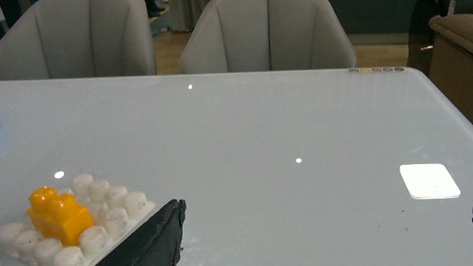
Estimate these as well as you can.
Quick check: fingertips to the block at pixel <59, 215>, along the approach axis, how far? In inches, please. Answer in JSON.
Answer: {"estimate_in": 8.0}
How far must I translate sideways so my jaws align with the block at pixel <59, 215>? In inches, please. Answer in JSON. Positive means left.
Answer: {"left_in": 10.0}
